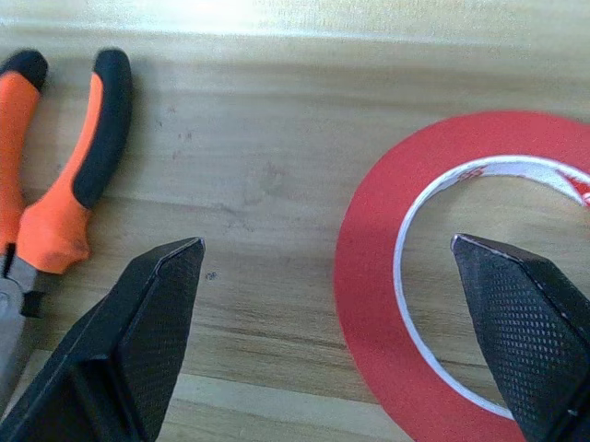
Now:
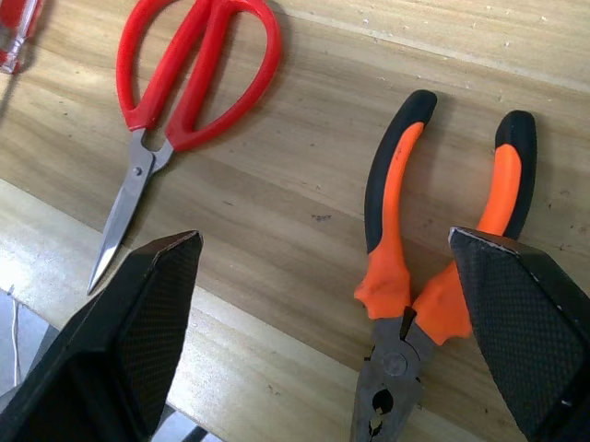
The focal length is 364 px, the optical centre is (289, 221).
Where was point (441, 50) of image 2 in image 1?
[61, 22]
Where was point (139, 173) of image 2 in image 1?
out of view
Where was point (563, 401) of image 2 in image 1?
on the gripper
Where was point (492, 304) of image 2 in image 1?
on the gripper
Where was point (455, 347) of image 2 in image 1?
[87, 277]
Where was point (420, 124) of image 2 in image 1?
[15, 73]
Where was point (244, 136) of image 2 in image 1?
out of view
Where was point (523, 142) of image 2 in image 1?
[104, 68]
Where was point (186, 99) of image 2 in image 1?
out of view
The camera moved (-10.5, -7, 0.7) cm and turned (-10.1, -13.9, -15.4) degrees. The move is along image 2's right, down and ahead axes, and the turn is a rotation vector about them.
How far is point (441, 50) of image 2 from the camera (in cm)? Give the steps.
Same point in image 1: (61, 22)
Lens distortion: small
Corrected for the turn = (61, 22) rotated by (10.1, 13.9, 15.4) degrees = (216, -90)
Disparity in x = 216 - 441 = -225 px
Pixels from centre = 216 - 289 = -73 px
Depth = (focal length · move right - pixels from centre · move ahead) / disparity = (364 · (-10.5) - (-73) · 0.7) / (-225) = (-3822 - (-51.1)) / (-225) = -3770.9 / (-225) = 16.8 cm
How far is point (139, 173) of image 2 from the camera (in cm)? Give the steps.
Same point in image 1: out of view, so can't triangulate
Estimated depth ≈ 18.3 cm
